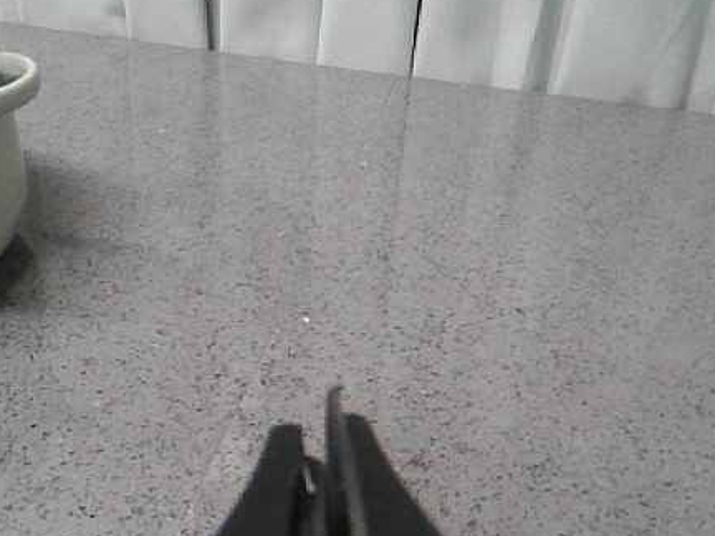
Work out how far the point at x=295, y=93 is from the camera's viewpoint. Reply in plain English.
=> 717 millimeters.
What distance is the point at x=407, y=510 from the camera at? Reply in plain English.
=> It's about 88 millimeters away.
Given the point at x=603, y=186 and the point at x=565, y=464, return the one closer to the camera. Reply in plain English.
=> Going with the point at x=565, y=464.
